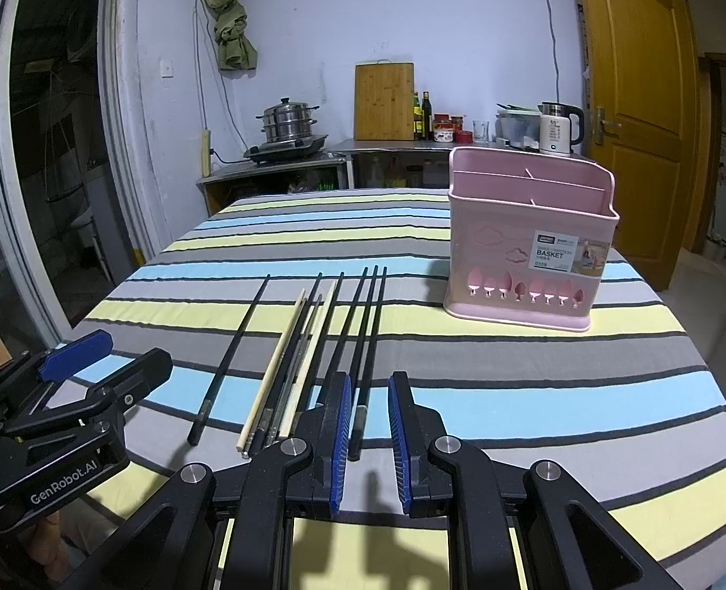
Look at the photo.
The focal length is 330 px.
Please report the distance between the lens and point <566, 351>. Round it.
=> 23 centimeters
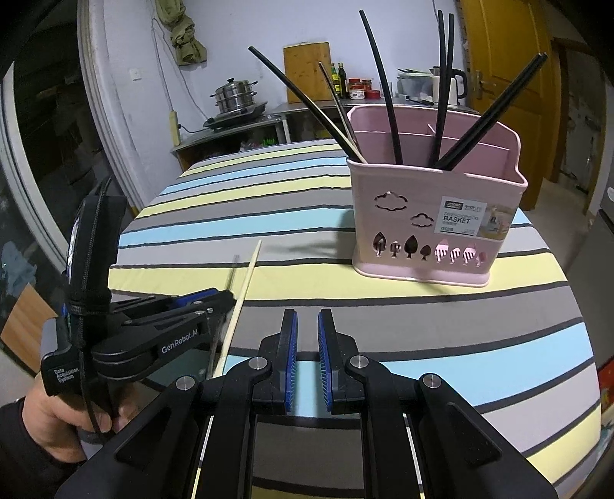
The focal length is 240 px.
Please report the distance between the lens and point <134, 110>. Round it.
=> 85 centimeters
